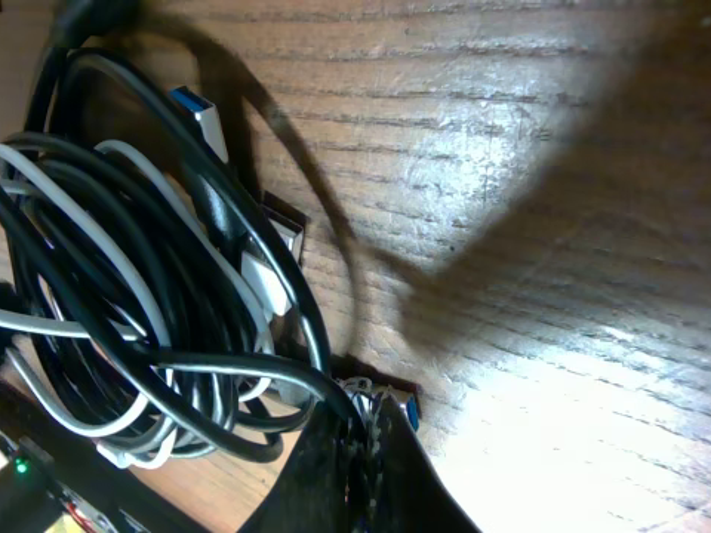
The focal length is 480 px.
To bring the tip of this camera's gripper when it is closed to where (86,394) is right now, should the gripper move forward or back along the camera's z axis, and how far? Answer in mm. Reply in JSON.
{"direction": "forward", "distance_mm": 34}

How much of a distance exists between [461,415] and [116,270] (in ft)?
0.268

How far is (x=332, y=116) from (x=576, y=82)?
0.039 metres

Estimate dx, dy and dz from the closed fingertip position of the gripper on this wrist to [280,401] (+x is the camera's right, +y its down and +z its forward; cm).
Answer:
(-1.9, 0.3, 3.8)

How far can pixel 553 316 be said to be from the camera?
81mm

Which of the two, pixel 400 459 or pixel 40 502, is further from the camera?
pixel 40 502

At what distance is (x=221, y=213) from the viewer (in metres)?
0.097

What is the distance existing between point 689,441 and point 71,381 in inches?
5.58

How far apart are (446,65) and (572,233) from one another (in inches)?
1.21

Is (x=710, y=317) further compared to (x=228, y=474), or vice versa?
(x=228, y=474)

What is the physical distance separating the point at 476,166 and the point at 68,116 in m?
0.103

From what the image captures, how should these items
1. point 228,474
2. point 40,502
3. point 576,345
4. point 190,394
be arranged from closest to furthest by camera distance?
point 576,345 → point 190,394 → point 228,474 → point 40,502

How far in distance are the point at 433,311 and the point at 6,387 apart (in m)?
0.479

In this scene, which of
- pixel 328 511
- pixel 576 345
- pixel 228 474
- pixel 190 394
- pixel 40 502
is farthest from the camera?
pixel 40 502

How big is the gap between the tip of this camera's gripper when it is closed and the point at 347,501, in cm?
3.2

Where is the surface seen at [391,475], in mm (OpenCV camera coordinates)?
(5, 27, 63)

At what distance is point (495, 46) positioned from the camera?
64 millimetres

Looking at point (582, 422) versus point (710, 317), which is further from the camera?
point (582, 422)

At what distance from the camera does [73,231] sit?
0.334ft

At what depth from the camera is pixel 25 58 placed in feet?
0.409

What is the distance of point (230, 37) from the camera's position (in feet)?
0.282

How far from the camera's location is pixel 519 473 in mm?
108

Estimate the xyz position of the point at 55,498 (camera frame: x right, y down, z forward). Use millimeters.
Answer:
(-240, 185, 377)

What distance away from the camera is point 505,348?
91 millimetres

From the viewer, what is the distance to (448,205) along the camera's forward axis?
0.265 ft

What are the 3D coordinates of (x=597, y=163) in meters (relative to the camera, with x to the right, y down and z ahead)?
(0.032, -0.014, 0.065)

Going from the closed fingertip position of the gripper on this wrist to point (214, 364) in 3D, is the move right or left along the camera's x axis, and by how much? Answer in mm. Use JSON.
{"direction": "left", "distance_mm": 26}
